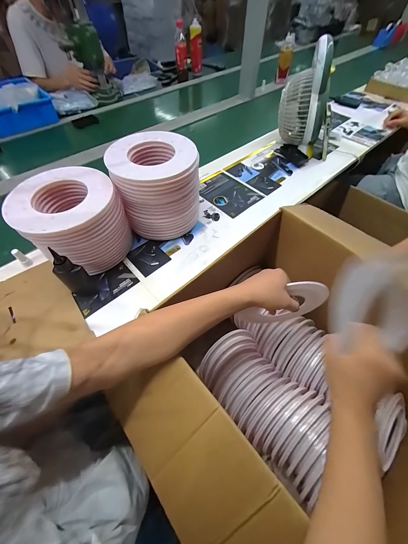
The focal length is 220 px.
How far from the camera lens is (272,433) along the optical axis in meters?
0.512

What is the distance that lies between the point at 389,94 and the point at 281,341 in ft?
3.998

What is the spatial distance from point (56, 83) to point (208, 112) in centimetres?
89.9

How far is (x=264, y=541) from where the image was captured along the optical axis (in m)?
0.297

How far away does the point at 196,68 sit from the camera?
117.5 centimetres

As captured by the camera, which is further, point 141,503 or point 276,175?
point 276,175

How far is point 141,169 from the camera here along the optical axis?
47.1 cm

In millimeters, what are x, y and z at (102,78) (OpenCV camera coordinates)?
(-560, -1062, 1223)

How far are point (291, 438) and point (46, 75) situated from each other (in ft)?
6.359

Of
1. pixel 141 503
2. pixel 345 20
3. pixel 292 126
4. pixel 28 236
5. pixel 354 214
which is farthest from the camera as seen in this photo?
pixel 345 20

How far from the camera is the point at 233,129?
1.106 meters

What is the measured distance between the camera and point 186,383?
37.6cm

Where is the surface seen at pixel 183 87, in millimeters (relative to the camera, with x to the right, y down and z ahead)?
(-116, -1026, 1240)

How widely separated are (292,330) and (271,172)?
0.510 m

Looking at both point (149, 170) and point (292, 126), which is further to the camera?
point (292, 126)

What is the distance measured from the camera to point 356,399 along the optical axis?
0.308 meters

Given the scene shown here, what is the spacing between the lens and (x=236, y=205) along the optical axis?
659mm

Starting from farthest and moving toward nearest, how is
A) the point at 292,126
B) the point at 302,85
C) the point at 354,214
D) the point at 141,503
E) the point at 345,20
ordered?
the point at 345,20
the point at 354,214
the point at 292,126
the point at 302,85
the point at 141,503

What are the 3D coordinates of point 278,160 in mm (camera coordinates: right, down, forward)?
(258, -384, 768)

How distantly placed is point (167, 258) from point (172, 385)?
28.3 cm

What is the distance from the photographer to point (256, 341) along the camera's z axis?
64.6 cm

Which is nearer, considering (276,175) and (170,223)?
(170,223)

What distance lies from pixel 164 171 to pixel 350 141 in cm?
75.0
